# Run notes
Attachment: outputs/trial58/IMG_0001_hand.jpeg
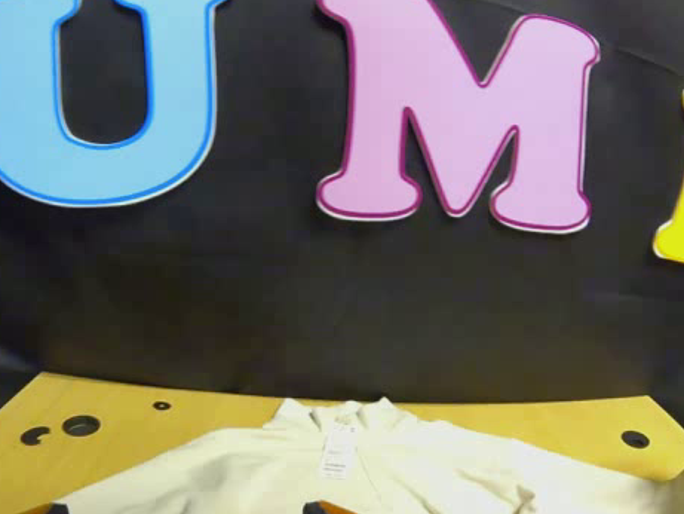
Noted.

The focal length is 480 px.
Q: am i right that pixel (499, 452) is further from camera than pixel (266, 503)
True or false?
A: True
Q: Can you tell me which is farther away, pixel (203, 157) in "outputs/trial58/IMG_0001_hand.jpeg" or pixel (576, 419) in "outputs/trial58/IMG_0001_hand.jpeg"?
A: pixel (576, 419) in "outputs/trial58/IMG_0001_hand.jpeg"
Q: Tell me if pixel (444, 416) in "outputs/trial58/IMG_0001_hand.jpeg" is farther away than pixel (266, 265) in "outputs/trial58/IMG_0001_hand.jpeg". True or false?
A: True
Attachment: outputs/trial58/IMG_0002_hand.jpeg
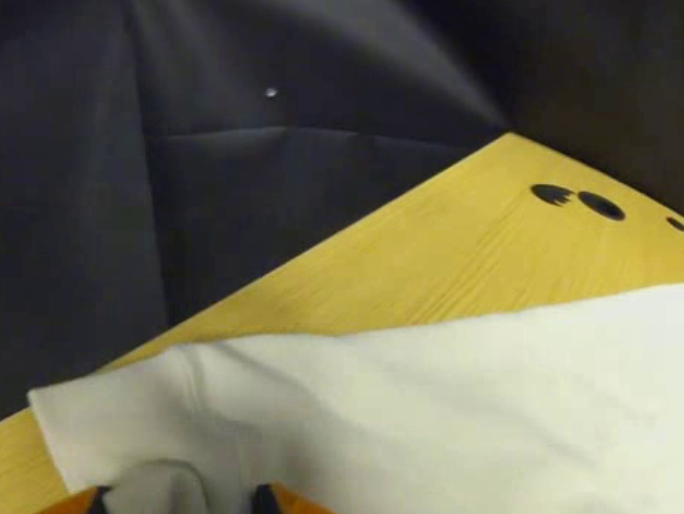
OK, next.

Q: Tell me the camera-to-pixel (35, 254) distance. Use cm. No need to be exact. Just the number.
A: 44
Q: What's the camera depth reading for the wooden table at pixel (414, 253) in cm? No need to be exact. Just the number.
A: 31
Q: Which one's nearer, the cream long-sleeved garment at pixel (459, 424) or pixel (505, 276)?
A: cream long-sleeved garment at pixel (459, 424)
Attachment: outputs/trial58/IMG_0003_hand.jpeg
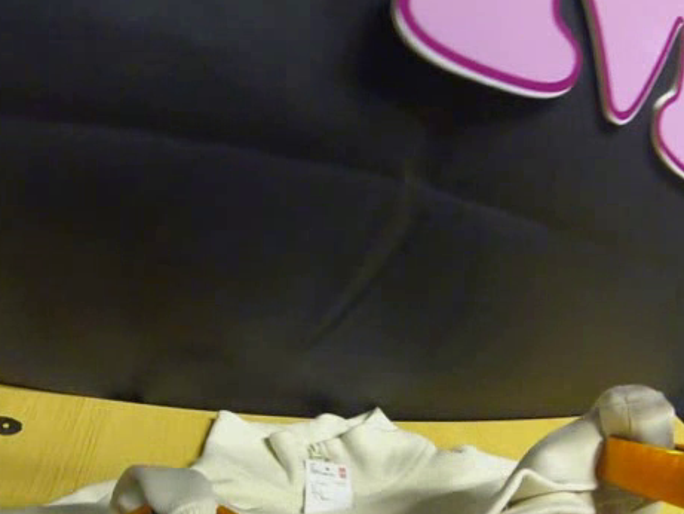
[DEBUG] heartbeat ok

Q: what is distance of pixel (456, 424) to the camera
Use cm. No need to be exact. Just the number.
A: 43
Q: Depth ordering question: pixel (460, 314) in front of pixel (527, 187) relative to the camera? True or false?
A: False
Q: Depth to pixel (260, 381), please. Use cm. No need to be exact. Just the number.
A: 33
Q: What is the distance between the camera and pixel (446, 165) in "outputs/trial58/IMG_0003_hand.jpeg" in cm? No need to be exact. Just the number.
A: 25
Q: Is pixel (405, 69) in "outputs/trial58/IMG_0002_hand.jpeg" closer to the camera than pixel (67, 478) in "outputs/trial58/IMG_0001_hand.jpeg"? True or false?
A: False
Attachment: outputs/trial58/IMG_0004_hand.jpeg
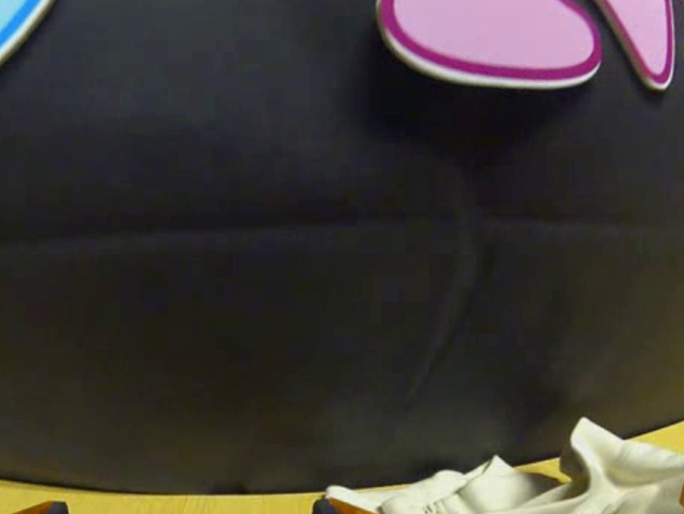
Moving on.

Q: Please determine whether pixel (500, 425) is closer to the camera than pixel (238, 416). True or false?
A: False
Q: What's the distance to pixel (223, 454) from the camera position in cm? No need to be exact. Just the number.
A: 28
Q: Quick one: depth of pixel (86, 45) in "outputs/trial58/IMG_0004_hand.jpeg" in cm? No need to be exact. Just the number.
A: 16
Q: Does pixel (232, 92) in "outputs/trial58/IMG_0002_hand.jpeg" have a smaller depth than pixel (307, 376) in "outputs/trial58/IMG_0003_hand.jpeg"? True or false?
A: False
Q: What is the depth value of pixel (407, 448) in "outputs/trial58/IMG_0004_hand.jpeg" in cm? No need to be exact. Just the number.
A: 30
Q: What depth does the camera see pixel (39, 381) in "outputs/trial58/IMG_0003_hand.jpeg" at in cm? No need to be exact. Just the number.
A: 30
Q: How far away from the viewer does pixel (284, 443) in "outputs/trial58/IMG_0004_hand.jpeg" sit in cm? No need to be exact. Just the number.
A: 28
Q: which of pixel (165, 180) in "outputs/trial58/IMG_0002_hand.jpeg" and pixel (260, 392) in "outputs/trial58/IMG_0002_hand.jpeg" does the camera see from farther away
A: pixel (165, 180) in "outputs/trial58/IMG_0002_hand.jpeg"
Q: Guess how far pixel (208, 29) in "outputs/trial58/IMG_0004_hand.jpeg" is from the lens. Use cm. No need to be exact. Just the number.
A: 17
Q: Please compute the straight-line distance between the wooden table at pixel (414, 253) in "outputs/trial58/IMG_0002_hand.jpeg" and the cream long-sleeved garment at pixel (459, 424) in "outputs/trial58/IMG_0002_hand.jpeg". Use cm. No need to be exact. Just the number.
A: 15
